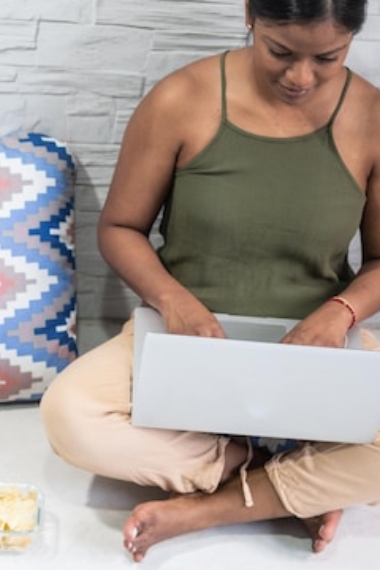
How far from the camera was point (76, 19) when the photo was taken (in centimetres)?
217

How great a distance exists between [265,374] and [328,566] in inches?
15.1

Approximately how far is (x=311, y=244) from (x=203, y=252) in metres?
0.17

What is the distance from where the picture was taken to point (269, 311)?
6.59 feet

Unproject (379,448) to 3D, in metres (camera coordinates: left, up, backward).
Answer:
(-0.29, -0.25, -1.88)

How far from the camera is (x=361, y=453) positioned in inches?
74.2

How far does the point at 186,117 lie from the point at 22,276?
0.42 meters

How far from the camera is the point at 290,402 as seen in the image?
1754 millimetres

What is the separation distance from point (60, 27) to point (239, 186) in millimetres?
477

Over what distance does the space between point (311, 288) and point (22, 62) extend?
0.66 metres

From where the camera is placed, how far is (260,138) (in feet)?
6.38

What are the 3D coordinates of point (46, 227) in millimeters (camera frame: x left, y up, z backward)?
(251, 101, -2161)

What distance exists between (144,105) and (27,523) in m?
0.67

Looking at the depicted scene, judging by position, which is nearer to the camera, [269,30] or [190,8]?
[269,30]

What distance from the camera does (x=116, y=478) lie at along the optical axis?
201 cm

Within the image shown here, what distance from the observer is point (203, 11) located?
221cm

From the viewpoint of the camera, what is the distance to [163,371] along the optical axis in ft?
5.59

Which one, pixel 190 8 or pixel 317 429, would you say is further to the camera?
pixel 190 8

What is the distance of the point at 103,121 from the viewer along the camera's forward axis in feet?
7.46

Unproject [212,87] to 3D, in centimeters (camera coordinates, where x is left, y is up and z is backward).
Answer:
(-4, 31, -195)
